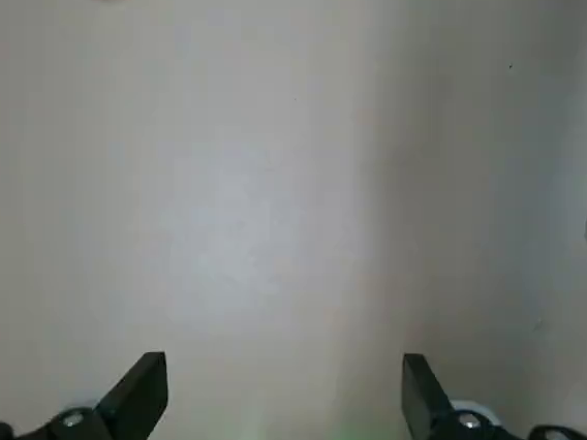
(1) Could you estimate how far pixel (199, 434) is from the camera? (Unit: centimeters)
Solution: About 68.5 cm
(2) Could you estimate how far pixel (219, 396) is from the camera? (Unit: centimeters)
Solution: About 66.7 cm
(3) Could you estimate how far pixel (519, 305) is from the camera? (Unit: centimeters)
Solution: About 60.5 cm
